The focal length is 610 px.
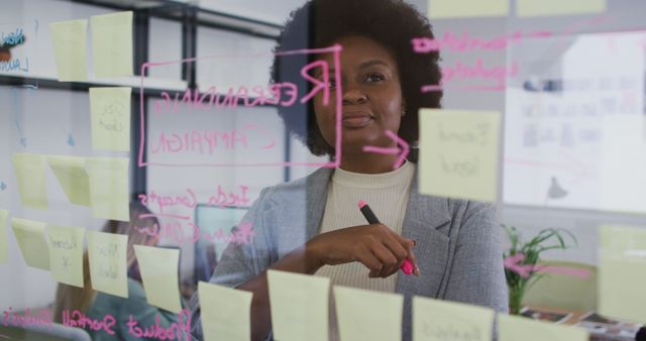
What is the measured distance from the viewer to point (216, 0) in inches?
41.4

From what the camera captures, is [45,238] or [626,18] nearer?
[626,18]

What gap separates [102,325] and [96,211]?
0.72 ft

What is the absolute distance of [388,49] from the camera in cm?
83

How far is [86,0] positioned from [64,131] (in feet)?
0.84

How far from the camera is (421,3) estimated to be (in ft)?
2.64

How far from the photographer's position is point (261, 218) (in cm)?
98

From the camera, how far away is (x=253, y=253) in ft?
3.19

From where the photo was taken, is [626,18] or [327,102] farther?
[327,102]

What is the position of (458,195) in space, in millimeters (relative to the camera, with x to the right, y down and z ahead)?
(173, 31, 780)

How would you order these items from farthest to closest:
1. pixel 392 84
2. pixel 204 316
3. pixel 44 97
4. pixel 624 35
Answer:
pixel 44 97, pixel 204 316, pixel 392 84, pixel 624 35

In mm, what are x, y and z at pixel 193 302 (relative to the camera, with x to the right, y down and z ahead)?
(-219, 223, 1038)

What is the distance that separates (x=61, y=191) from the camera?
47.4 inches

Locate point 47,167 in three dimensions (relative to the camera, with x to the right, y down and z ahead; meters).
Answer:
(-0.55, -0.01, 1.22)

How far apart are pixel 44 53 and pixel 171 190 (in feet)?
1.34

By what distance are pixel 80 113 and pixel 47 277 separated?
357 mm

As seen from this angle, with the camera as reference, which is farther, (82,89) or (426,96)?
(82,89)

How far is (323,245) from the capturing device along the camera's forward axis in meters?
0.91

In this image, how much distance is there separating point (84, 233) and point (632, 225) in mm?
950

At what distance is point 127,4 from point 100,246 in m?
0.45

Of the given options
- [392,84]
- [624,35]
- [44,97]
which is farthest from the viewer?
[44,97]

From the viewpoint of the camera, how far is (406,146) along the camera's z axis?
813 millimetres

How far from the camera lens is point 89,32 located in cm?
110
